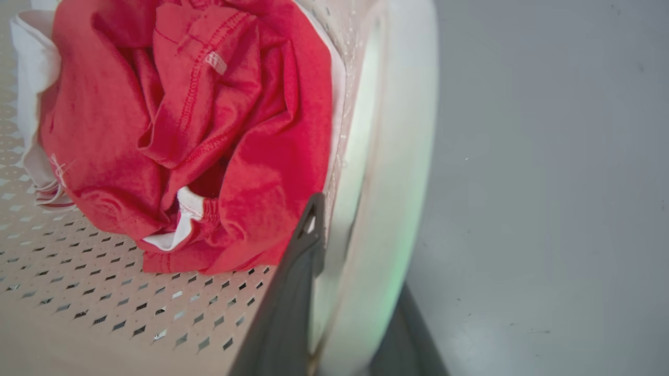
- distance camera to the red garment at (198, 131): 17.4 centimeters
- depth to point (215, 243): 18.6 centimeters
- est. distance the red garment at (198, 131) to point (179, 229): 7.0 centimeters
